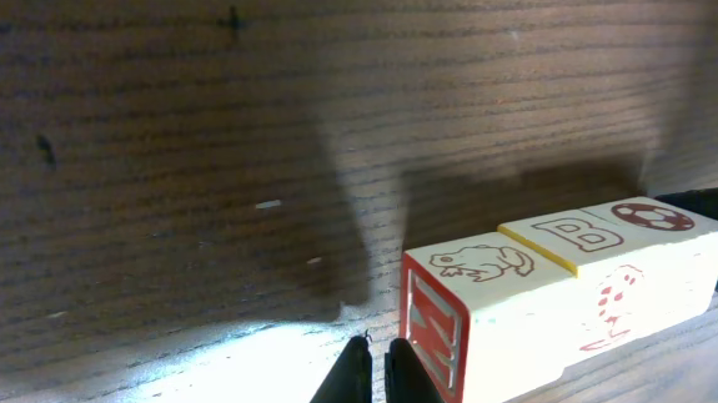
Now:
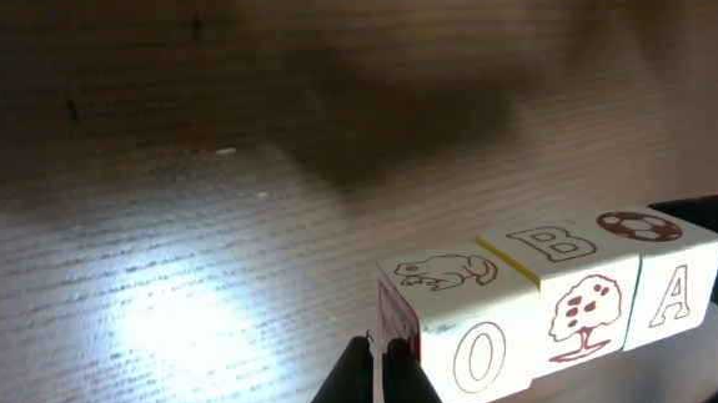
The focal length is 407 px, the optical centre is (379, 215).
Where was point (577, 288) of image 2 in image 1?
moved
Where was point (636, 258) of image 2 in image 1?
moved
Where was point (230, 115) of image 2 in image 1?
[274, 154]
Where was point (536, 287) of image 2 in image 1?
moved
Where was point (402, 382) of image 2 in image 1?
on the gripper
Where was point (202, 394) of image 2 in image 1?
out of view
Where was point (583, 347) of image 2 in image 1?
moved
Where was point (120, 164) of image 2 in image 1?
[117, 225]
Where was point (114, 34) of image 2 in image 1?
[108, 38]
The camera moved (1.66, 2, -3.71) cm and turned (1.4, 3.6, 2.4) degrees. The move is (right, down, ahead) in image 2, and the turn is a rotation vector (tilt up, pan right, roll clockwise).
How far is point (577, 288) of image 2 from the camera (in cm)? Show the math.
Same point in image 1: it moved, so can't triangulate
Depth ≈ 9.3 cm
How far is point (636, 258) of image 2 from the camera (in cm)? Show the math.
Same point in image 1: it moved, so can't triangulate
Depth ≈ 9.8 cm
